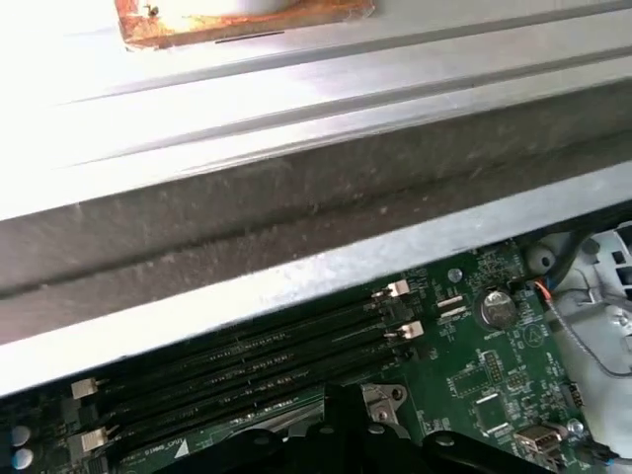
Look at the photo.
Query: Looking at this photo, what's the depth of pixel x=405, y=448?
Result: 95 mm
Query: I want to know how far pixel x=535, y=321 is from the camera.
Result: 215 mm
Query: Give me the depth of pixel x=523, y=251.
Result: 237 mm
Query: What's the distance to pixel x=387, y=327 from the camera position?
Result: 195 mm
